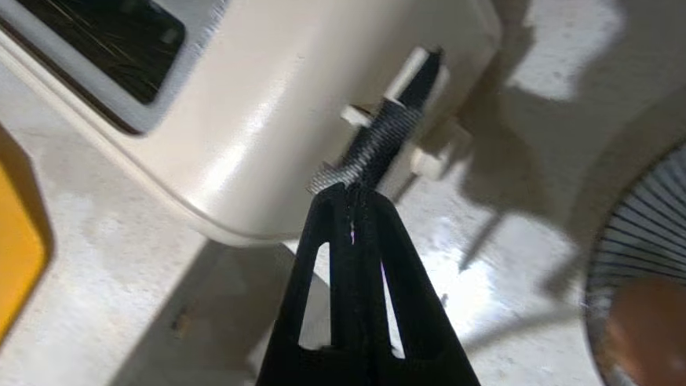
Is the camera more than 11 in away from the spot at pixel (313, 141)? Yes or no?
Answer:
no
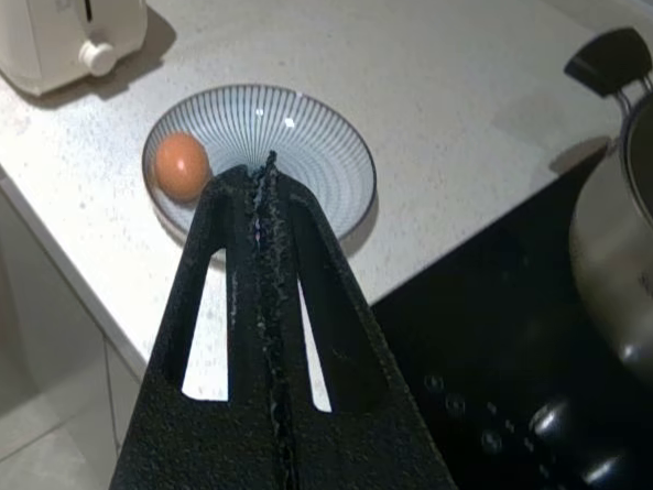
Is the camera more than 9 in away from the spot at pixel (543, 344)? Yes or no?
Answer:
yes
